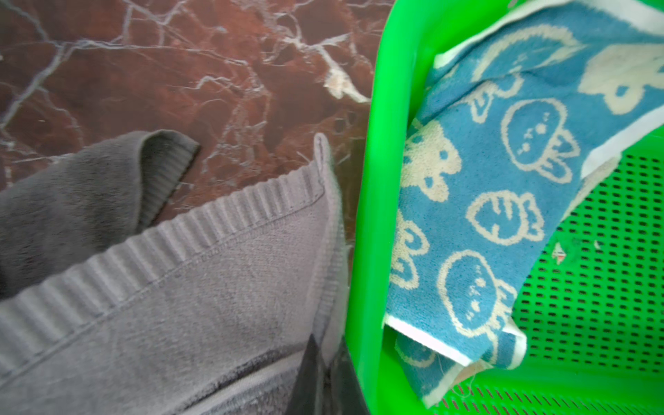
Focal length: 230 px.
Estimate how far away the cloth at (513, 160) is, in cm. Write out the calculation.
Real size ≈ 11.7 cm
Opposite edges: (424, 98), (573, 202)
Size in the image = sqrt((573 - 424)^2 + (202 - 98)^2) = 182 px
Distance = focal length * real size / size in the image = 230 * 11.7 / 182 = 14.8 cm
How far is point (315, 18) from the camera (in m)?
0.202
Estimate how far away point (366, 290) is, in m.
0.098
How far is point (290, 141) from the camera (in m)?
0.197
